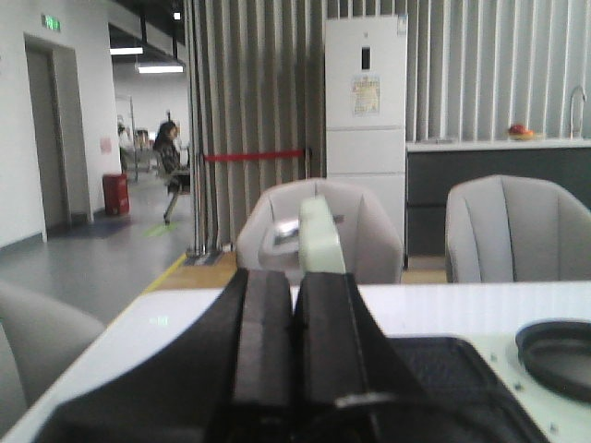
### Where along the depth axis is pixel x=156, y=298, counting from the camera? Reply in plain English.
Close to 90.8 cm.

### depth of pixel x=480, y=356
Reply in plain English.
Looks like 52.8 cm.

### ok so pixel x=343, y=191 and pixel x=193, y=365, which one is further away from the camera in this shot
Reply in plain English.
Pixel x=343, y=191 is further away.

### Between pixel x=480, y=356 and pixel x=156, y=298, what's the distance? Reply in plain English.
Estimated: 62.2 cm.

### what is distance of pixel x=187, y=335 to the camera
Reply in plain English.
That's 8.4 cm.

### closer to camera: pixel x=504, y=245 or pixel x=291, y=411? Reply in plain English.
Closer: pixel x=291, y=411

### Q: distance between pixel x=504, y=245 and pixel x=291, y=411? Reply in plain English.
Somewhere around 147.1 cm.

